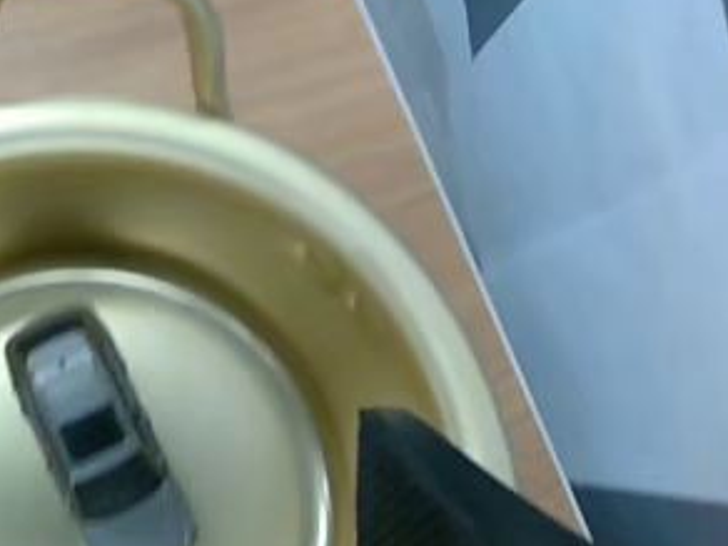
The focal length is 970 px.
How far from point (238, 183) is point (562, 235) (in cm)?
12.0

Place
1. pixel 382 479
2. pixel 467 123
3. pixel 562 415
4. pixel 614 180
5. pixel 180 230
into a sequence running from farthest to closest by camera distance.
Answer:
pixel 467 123 > pixel 562 415 > pixel 614 180 > pixel 180 230 > pixel 382 479

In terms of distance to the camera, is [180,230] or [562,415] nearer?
[180,230]

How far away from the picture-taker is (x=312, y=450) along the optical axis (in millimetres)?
242

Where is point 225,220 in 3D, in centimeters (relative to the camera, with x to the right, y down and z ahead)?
(-3.0, -1.1, 20.9)

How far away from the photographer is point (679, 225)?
238mm

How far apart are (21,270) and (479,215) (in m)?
0.160

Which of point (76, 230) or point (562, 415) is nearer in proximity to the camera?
point (76, 230)

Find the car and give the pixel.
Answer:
(98, 447)

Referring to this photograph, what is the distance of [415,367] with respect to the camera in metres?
0.196

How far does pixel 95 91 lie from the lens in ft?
0.832

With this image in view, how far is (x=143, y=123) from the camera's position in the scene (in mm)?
190

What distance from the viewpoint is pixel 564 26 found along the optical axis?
275mm

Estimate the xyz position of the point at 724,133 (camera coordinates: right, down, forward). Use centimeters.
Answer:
(7.7, -3.1, 22.2)

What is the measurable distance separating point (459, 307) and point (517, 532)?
0.609 feet

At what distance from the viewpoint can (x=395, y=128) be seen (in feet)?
0.905

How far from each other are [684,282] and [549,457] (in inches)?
2.48

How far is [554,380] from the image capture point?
0.973 feet
